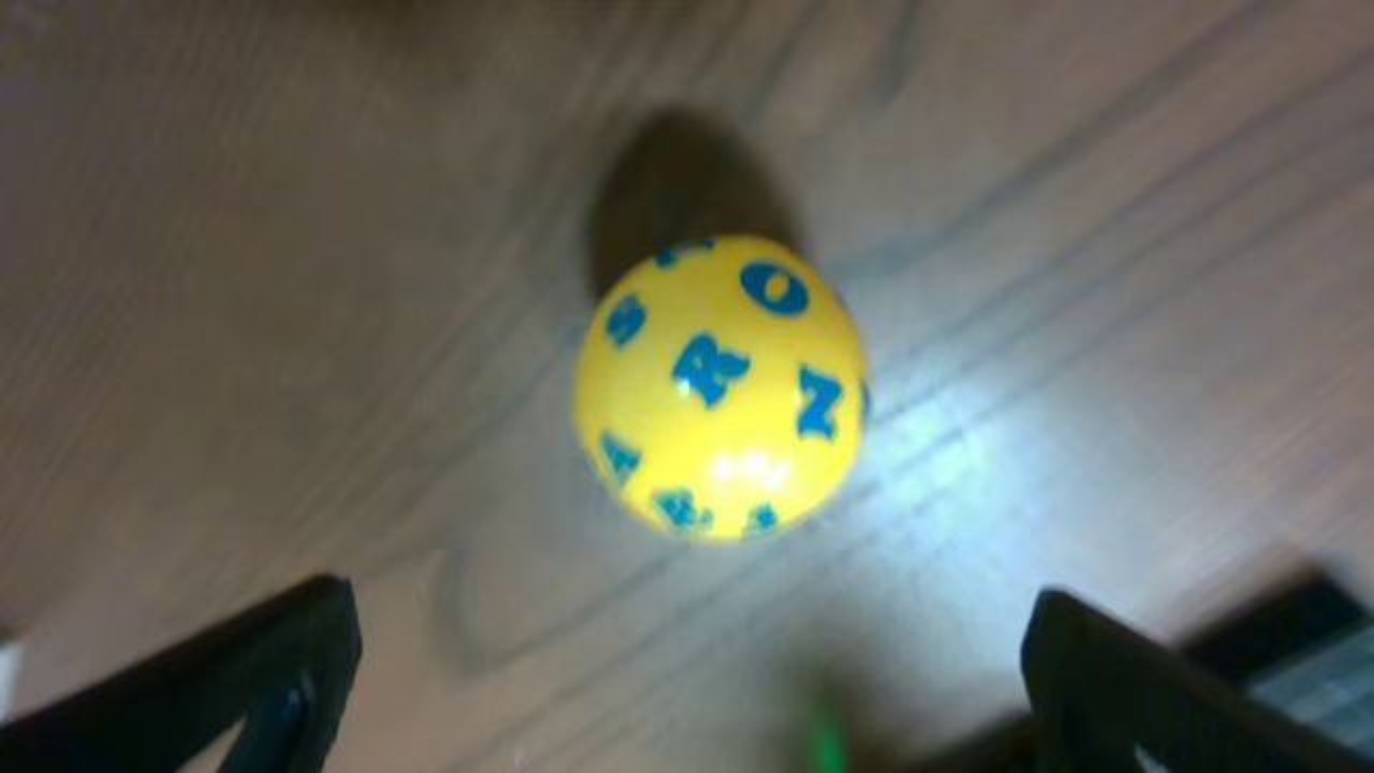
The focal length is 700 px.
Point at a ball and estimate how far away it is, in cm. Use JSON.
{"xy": [722, 363], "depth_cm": 12.7}
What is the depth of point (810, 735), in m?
0.258
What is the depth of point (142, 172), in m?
0.173
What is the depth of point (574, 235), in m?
0.177
